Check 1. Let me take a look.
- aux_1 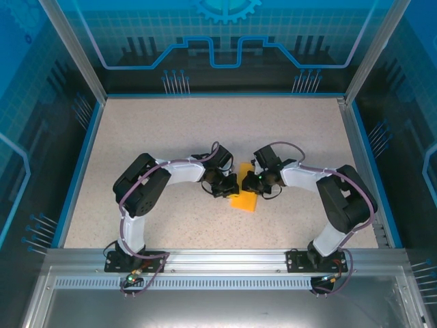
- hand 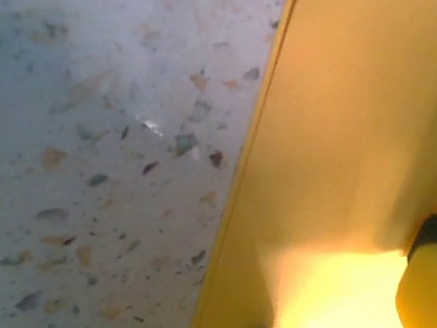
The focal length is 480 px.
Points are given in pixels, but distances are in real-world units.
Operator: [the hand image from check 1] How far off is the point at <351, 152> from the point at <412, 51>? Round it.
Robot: 0.02 metres
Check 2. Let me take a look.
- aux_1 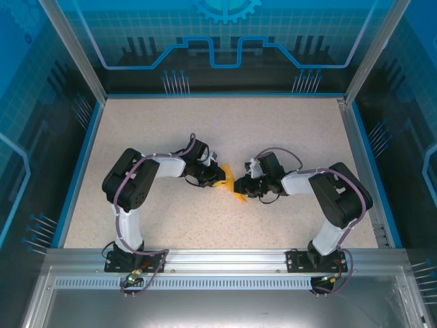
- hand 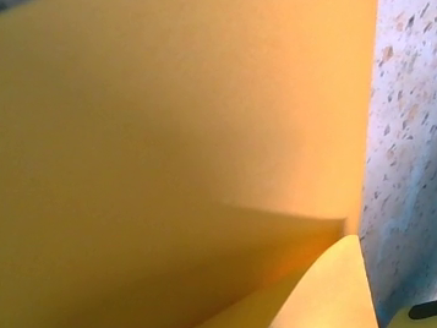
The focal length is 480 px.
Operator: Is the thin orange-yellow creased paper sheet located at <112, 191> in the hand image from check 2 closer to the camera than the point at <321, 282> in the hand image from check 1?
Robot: Yes
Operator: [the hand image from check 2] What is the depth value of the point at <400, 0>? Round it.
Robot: 0.09 metres
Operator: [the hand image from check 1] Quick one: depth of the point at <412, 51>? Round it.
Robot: 0.07 metres
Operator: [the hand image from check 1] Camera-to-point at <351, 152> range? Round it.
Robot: 0.07 metres
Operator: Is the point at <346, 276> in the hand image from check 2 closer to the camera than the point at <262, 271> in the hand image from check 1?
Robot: No
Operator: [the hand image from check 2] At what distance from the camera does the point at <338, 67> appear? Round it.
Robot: 0.08 metres
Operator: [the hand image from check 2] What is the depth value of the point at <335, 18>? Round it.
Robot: 0.07 metres
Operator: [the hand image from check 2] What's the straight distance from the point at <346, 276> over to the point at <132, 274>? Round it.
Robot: 0.06 metres
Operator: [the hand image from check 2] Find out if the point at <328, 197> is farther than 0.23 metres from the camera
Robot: No
